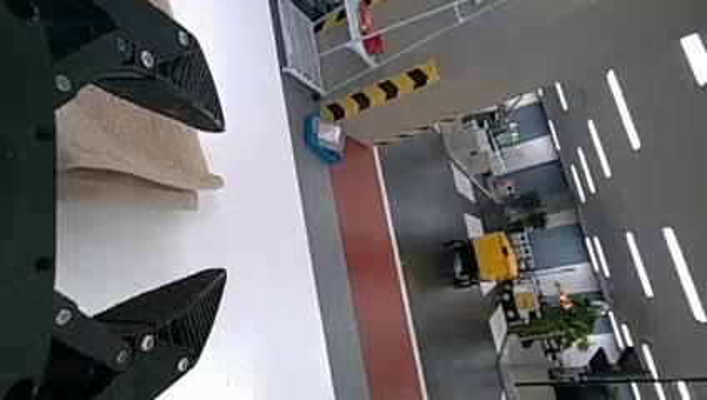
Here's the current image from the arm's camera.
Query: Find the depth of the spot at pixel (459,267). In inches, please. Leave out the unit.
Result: 190.5
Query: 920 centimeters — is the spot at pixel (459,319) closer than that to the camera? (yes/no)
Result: yes
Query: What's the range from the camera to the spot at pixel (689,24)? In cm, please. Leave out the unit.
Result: 205.2
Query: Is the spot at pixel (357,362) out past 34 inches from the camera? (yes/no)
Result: yes
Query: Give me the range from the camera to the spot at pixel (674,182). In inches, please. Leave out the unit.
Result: 171.1
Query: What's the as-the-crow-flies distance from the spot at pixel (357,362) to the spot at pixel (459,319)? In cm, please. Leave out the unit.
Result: 267.3
